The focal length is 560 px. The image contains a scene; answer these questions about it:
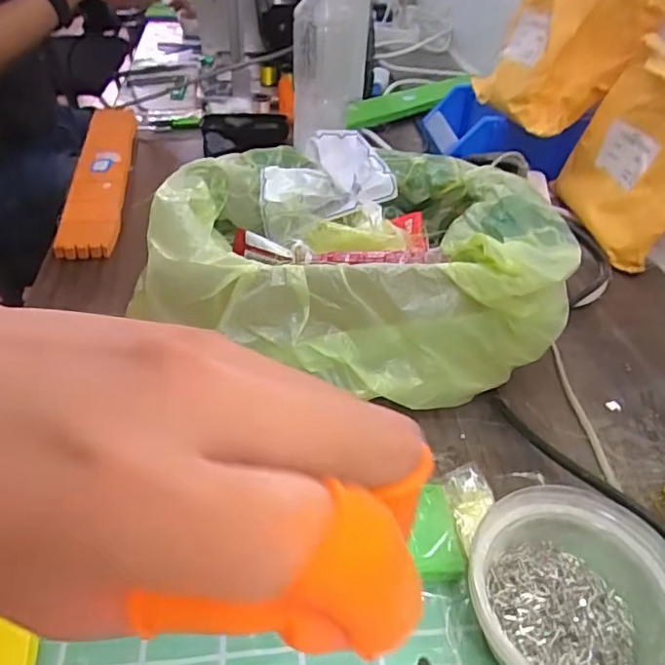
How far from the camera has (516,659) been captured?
23.6 centimetres

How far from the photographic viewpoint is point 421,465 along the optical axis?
124mm

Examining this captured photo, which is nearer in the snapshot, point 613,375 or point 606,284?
point 613,375

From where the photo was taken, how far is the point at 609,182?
0.56 metres

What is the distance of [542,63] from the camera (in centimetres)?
56.6

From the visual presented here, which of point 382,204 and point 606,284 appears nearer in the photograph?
point 382,204

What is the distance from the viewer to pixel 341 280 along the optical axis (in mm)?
342

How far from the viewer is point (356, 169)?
0.41 meters

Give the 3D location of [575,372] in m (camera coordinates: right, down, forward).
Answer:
(0.189, 0.031, 0.435)

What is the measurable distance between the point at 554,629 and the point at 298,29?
0.54 metres

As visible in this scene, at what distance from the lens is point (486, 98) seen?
25.75 inches

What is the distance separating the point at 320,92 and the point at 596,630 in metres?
0.55

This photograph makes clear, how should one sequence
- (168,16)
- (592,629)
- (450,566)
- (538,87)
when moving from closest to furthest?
(592,629) → (450,566) → (538,87) → (168,16)

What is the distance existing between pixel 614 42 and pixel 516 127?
0.11m

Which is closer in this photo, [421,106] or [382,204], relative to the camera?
[382,204]

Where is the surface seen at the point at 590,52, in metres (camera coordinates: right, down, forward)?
(0.252, -0.274, 0.547)

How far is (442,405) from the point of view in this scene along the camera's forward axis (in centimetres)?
38.2

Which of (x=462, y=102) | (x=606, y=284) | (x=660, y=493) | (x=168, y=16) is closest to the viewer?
(x=660, y=493)

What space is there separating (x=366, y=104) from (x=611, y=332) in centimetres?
47.2

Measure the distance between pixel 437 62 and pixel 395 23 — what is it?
0.375 ft

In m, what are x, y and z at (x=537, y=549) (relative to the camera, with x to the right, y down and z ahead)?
(0.107, 0.113, 0.292)

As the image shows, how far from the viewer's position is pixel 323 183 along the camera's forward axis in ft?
1.35

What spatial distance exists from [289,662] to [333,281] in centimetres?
20.5
